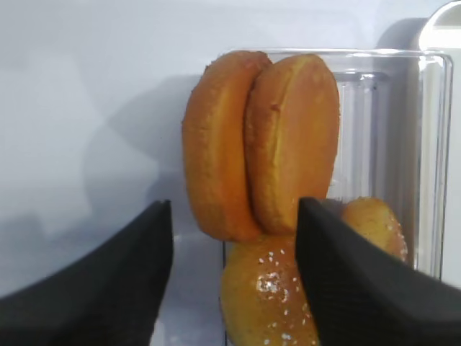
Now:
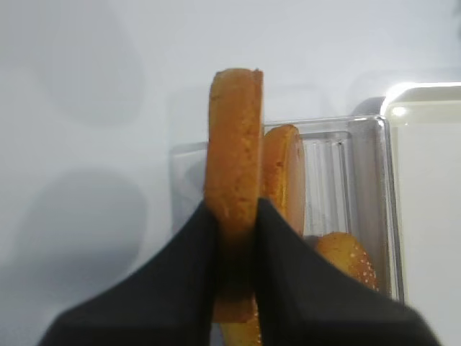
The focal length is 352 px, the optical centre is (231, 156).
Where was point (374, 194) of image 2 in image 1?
[406, 149]
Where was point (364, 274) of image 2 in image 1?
[402, 252]
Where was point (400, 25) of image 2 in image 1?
out of view
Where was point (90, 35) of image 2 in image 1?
out of view
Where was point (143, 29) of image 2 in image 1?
out of view
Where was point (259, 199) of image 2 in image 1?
on the gripper
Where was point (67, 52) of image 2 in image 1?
out of view
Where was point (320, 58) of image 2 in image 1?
out of view
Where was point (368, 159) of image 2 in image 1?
[402, 106]
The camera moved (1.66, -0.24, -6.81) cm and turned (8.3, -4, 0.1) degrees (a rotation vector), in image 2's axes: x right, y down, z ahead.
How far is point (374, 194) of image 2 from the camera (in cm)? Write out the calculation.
Same point in image 1: (406, 149)
Lens distortion: small
Without the rotation = (406, 149) rotated by (-8.3, 4, -0.1) degrees = (439, 201)
Parallax in x = 439 - 374 = 65 px
Pixels from centre = 439 - 231 = 208 px
Depth = (focal length * move right - pixels from centre * move ahead) / parallax = (352 * 1.66 - 208 * (-6.81)) / 65 = (584.32 - (-1416.48)) / 65 = 2000.8 / 65 = 30.8 cm
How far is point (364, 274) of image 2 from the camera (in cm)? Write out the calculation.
Same point in image 1: (402, 252)
Lens distortion: small
Without the rotation = (402, 252) rotated by (-8.3, 4, -0.1) degrees = (444, 314)
Parallax in x = 444 - 364 = 80 px
Pixels from centre = 444 - 231 = 213 px
Depth = (focal length * move right - pixels from centre * move ahead) / parallax = (352 * 1.66 - 213 * (-6.81)) / 80 = (584.32 - (-1450.53)) / 80 = 2034.85 / 80 = 25.4 cm
